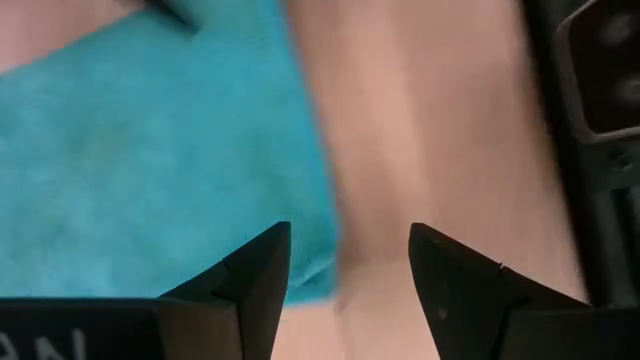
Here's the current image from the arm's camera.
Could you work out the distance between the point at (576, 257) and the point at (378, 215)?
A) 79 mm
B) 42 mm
A
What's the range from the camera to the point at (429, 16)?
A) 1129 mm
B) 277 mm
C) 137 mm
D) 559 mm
C
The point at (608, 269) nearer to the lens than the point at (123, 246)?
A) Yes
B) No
A
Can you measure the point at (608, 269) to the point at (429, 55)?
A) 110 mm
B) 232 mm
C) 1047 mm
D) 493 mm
A
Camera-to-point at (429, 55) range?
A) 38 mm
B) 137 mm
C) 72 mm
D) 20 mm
B
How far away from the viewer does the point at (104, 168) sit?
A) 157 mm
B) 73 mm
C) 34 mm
A
